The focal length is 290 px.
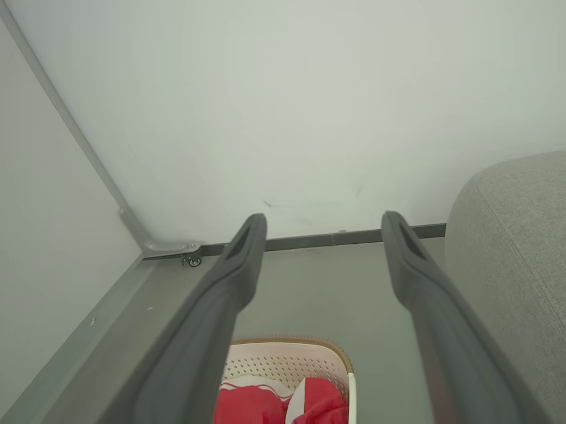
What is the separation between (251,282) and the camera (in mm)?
92

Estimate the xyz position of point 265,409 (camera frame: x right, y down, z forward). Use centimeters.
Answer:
(-2.9, 33.5, 47.0)

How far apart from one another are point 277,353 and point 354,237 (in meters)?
0.46

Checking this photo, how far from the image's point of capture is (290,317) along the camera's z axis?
2.425 ft

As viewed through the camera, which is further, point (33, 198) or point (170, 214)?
point (170, 214)

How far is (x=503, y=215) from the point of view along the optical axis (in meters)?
0.34

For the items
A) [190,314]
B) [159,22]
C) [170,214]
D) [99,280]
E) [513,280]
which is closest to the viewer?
[190,314]

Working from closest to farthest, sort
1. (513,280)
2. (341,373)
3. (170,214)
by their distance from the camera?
(513,280) < (341,373) < (170,214)

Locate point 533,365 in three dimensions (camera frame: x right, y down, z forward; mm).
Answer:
(231, 141, 229)

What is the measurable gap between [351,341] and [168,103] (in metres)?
0.75

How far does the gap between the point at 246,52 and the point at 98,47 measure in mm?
380

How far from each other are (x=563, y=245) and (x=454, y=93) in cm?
46.3

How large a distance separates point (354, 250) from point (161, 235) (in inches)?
26.63

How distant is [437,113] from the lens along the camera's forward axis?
64.0cm

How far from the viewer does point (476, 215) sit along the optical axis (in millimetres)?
391

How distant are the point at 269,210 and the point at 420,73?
51.8 centimetres

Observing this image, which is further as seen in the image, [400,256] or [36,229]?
[36,229]

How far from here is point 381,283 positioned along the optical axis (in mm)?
743

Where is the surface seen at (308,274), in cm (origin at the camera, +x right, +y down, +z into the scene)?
(8.2, 18.5, 85.3)

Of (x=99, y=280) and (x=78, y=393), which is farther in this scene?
(x=99, y=280)

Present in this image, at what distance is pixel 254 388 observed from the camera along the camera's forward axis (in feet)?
1.69

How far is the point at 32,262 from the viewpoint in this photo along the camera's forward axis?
731mm

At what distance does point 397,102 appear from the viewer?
650 mm
